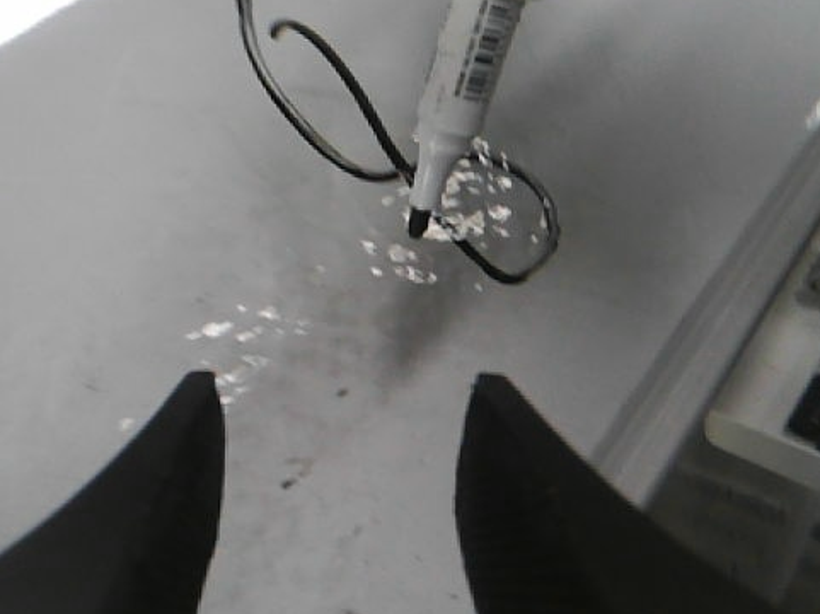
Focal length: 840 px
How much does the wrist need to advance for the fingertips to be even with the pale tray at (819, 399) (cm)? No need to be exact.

26

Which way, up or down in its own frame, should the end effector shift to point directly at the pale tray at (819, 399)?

down

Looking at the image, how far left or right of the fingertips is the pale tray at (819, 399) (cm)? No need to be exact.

24 right

